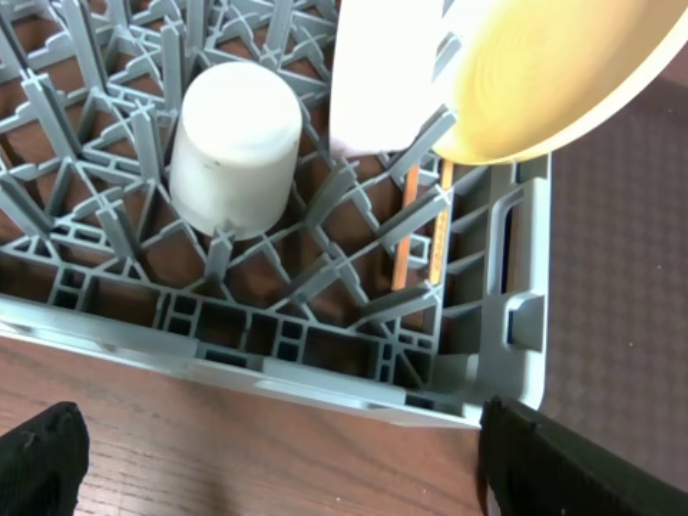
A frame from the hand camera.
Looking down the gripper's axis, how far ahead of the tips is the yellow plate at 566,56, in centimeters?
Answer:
20 centimeters
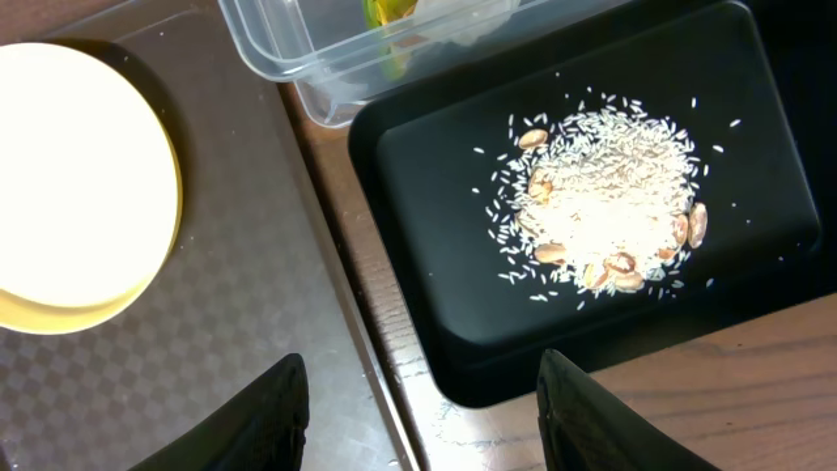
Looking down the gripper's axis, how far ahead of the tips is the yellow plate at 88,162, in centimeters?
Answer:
21 centimeters
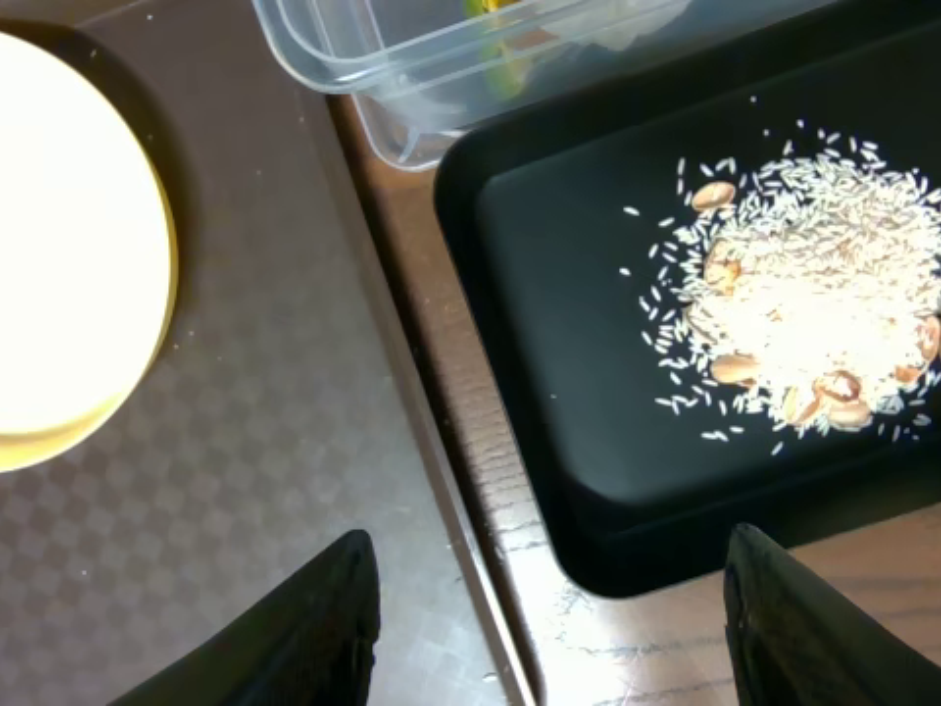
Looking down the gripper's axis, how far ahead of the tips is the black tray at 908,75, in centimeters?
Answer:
21 centimeters
